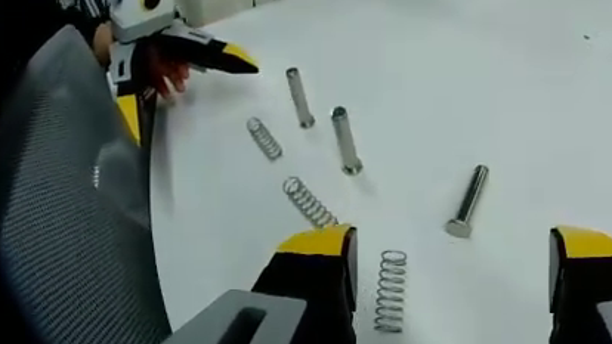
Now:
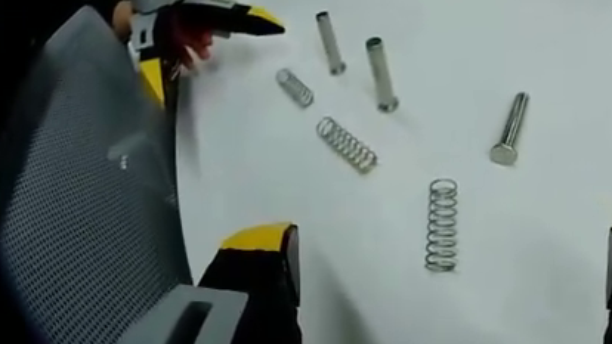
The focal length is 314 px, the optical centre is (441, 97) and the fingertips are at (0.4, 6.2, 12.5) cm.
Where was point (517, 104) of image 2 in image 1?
[476, 178]
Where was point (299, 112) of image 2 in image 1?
[267, 164]
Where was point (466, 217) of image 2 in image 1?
[414, 286]
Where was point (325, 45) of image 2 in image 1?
[295, 100]
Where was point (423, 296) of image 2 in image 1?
out of view
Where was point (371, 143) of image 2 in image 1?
[333, 208]
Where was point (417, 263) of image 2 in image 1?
[368, 324]
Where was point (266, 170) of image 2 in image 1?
[234, 220]
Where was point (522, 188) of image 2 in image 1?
[472, 261]
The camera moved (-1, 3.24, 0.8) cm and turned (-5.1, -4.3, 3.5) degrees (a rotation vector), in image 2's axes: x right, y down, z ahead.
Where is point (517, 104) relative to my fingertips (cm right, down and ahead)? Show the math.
Same point in image 1: (476, 178)
Lens distortion: small
Without the rotation = (476, 178) rotated by (5.1, 4.3, -3.5) degrees = (503, 147)
Shift in y = 147 - 104 = 43 px
Pixels from centre = 147 - 97 = 50 px
Depth = (focal length · move down - pixels from centre · move ahead) / shift = (314 · 3.24 - 50 · 0.8) / 43 = (1017.36 - 40) / 43 = 977.36 / 43 = 22.7 cm
Right of the camera ≈ 5.7 cm
Down from the camera ≈ 0.5 cm
Offset = (right, down, depth) - fingertips = (5.7, 0.5, 22.7) - (0.4, 6.2, 12.5) = (5.3, -5.7, 10.2) cm
Is that point where the fingertips would close? no
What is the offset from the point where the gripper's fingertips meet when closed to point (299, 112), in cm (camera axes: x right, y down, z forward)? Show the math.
Same point in image 1: (267, 164)
Lens distortion: too large to triangulate
Depth by eye ≈ 24.8 cm
Right of the camera ≈ -12.1 cm
Down from the camera ≈ 1.3 cm
Offset = (right, down, depth) - fingertips = (-12.1, 1.3, 24.8) - (0.4, 6.2, 12.5) = (-12.5, -4.9, 12.3) cm
Is that point where the fingertips would close? no
